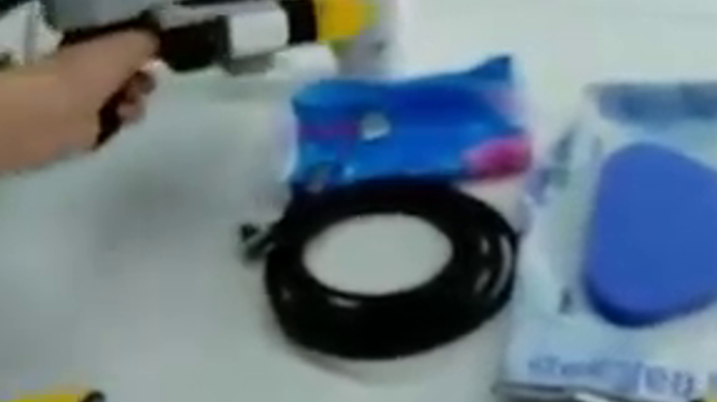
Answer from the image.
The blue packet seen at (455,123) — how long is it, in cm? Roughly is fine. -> 13 cm
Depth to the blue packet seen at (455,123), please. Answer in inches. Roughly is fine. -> 12 in
